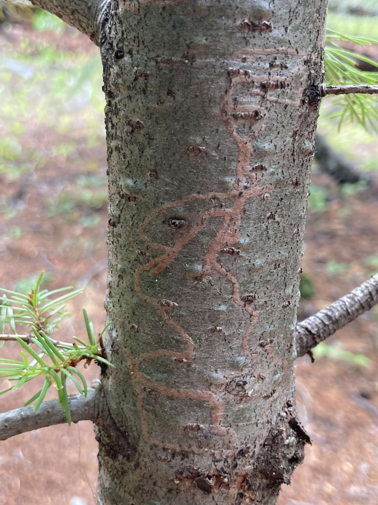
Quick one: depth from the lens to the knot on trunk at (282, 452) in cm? approximately 31.5 cm
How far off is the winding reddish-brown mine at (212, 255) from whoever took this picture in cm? approximately 26.7 cm
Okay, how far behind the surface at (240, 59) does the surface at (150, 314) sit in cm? approximately 4.2 cm
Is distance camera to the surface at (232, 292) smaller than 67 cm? yes
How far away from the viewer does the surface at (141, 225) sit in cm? approximately 27.3 cm
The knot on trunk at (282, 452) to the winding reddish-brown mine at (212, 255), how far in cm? approximately 13.0 cm
